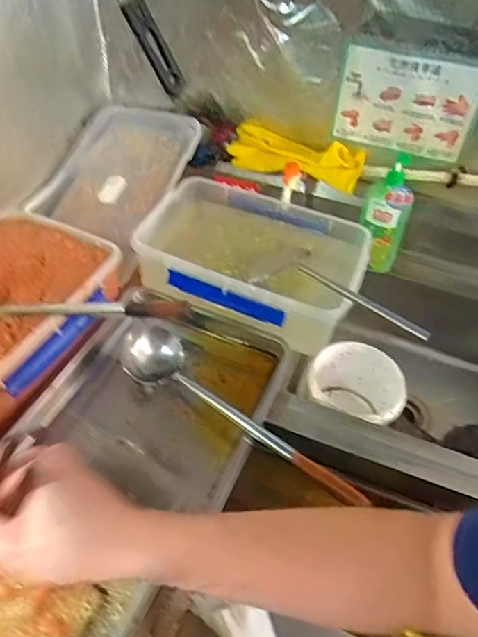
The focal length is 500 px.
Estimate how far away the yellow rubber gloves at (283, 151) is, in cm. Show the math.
Opposite edges: (228, 143), (360, 175)
Real size ~ 29.0 cm
Apparent size = sqrt((360 - 228)**2 + (175 - 143)**2) = 136 px
Distance from the camera = focal length * real size / apparent size = 500 * 29.0 / 136 = 106.6 cm
